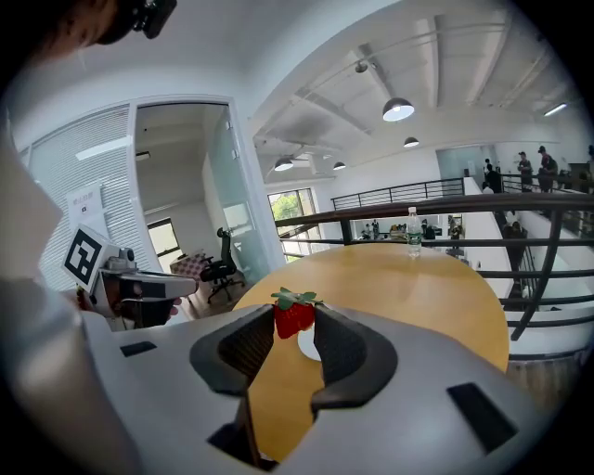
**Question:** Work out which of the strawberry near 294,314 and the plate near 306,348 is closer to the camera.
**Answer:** the strawberry

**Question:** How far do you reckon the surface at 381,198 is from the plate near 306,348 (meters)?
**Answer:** 7.13 m

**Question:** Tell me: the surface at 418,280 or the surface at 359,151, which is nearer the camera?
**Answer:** the surface at 418,280

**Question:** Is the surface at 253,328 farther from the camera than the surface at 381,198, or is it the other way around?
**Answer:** the surface at 381,198

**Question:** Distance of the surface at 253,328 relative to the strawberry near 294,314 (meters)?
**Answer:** 0.04 m

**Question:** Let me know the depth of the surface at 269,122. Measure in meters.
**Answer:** 3.12 m

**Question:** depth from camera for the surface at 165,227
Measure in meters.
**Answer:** 3.03 m

